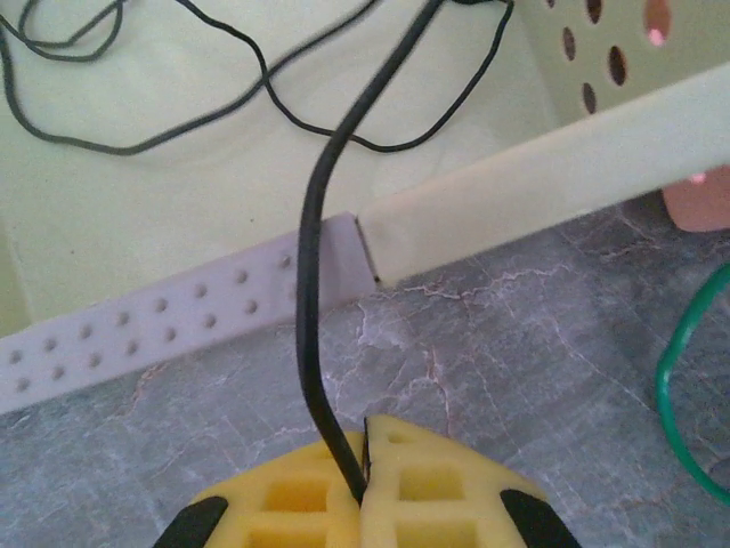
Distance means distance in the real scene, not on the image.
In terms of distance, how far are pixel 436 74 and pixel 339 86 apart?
0.030 metres

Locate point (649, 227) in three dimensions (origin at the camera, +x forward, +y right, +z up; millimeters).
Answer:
(127, 83, 13)

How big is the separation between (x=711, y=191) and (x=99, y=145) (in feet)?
0.594

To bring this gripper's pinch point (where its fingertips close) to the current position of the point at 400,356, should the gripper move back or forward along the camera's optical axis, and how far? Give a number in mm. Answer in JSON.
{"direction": "forward", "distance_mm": 45}

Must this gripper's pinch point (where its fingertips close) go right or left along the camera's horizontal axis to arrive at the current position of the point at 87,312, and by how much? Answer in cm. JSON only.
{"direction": "left", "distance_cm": 4.0}

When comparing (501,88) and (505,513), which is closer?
(505,513)

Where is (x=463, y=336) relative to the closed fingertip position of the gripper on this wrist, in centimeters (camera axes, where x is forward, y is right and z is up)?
(4.2, 3.0, 1.6)

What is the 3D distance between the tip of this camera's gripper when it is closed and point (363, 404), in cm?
4.7

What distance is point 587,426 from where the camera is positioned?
0.128 metres

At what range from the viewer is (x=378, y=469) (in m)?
0.070

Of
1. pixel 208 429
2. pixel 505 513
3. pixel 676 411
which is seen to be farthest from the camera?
pixel 208 429

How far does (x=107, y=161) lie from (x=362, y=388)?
0.117 m

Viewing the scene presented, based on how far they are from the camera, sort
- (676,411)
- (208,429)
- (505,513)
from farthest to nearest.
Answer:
1. (208,429)
2. (676,411)
3. (505,513)

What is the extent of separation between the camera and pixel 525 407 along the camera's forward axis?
0.132 m

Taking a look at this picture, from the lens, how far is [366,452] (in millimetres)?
76

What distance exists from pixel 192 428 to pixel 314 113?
0.111 metres

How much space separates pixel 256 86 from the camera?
145 mm

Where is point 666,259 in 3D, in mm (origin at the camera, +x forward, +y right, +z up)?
(126, 87, 4)

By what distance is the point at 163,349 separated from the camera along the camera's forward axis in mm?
62

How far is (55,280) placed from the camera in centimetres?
15.8

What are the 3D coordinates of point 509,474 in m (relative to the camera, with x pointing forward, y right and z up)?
(0.068, 0.023, -0.030)

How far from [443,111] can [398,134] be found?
1.5cm

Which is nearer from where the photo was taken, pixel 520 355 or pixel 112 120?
pixel 520 355

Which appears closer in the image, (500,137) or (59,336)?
(59,336)

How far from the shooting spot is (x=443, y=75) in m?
0.134

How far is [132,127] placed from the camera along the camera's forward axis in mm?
153

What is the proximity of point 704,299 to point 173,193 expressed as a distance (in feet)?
0.539
